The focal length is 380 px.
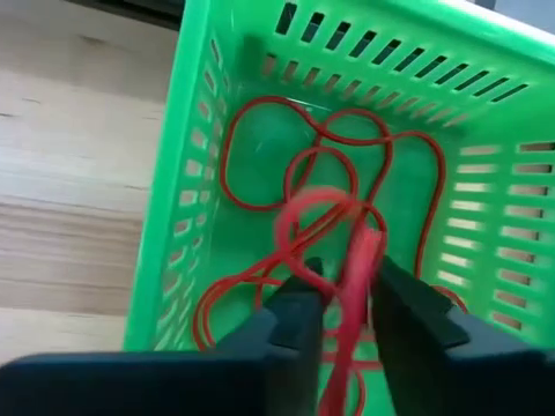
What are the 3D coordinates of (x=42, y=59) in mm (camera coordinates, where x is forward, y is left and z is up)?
(122, 72, 46)

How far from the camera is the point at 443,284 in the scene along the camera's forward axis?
0.138 m

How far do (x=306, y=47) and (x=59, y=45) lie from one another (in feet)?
0.255

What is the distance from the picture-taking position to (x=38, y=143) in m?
0.123

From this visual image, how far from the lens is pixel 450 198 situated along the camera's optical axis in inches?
5.55

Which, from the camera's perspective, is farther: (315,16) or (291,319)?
(315,16)

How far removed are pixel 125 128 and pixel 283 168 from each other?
0.053 m

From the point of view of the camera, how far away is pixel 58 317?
12.7cm

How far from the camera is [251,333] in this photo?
6.2 centimetres

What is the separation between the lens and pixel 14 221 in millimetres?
123

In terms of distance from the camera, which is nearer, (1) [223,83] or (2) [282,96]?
(1) [223,83]

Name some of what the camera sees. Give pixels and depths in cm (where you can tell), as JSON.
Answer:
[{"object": "red-orange band", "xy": [360, 273]}, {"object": "green basket", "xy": [401, 173], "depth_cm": 14.1}]

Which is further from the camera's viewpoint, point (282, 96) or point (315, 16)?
point (282, 96)

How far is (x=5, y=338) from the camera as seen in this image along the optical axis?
12.5cm

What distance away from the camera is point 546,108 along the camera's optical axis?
0.105m

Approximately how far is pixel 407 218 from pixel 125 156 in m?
0.104

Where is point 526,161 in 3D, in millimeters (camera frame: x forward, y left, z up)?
(113, -81, 15)

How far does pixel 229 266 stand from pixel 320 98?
67mm
